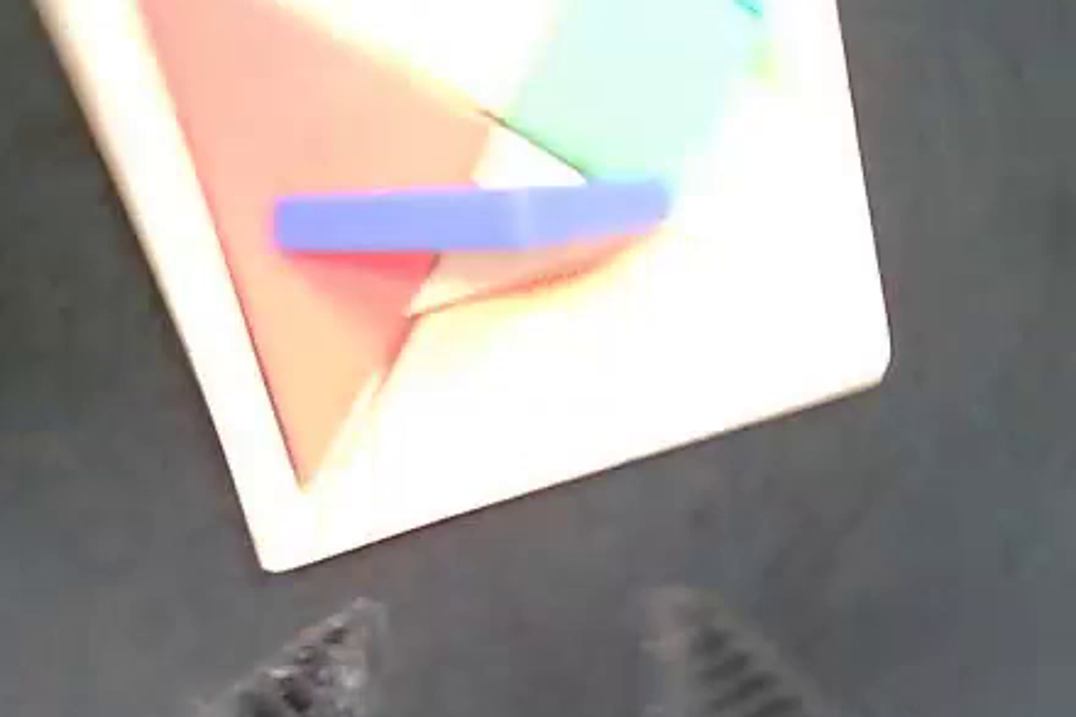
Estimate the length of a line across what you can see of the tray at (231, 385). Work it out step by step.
True span ~ 12.5 cm
Opposite edges: (142, 247), (839, 27)
Apparent span = sqrt((839 - 142)**2 + (247 - 27)**2) = 731 px
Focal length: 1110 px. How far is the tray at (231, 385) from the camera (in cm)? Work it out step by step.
Distance from the camera = focal length * true span / apparent span = 1110 * 12.5 / 731 = 19.0 cm
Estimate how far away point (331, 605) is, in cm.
20.5
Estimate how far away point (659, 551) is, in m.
0.22
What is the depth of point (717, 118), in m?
0.20
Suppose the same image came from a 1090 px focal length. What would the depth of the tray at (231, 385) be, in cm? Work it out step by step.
Distance from the camera = focal length * true span / apparent span = 1090 * 12.5 / 731 = 18.6 cm
